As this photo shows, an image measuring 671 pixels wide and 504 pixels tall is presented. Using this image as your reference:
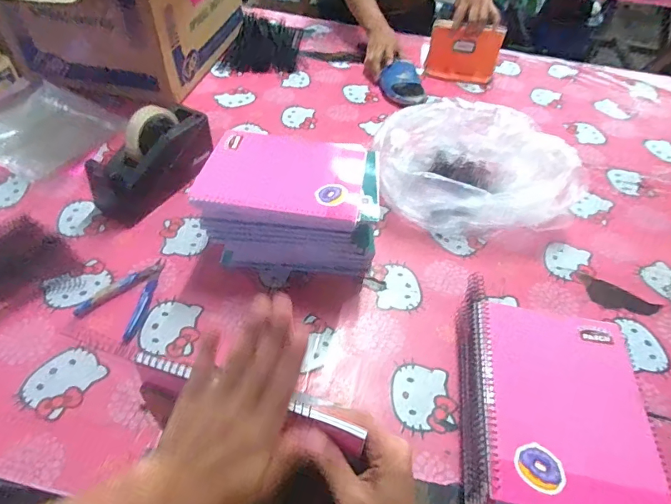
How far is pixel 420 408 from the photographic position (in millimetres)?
502

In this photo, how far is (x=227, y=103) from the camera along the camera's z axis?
927mm

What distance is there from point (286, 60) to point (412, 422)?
90.7cm

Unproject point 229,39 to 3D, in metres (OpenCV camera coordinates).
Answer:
(-0.257, -0.517, 1.039)

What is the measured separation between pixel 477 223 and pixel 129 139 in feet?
1.751

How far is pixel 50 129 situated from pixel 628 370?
0.966m

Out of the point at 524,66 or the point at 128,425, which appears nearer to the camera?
the point at 128,425

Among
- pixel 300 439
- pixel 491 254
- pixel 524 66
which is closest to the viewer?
pixel 300 439

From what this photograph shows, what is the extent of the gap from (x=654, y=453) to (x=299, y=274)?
426 millimetres

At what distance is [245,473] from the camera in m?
0.304

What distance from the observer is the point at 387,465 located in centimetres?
32.9

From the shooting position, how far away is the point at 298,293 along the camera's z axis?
595 mm

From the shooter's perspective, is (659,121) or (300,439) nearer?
(300,439)

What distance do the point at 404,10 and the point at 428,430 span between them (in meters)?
1.211

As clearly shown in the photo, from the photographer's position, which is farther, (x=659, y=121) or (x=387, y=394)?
(x=659, y=121)

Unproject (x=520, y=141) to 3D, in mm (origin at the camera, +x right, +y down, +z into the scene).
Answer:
(300, -179, 701)

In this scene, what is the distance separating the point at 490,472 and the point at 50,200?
72.3 centimetres

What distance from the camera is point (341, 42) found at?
116.8 centimetres

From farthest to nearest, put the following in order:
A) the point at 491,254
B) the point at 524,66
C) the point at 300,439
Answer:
1. the point at 524,66
2. the point at 491,254
3. the point at 300,439

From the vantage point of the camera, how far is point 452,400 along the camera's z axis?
50.9 centimetres

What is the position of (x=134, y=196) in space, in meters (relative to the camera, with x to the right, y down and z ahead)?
(-0.305, -0.084, 0.654)

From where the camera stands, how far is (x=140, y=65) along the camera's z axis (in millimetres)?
842

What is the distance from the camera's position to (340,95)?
0.964 metres
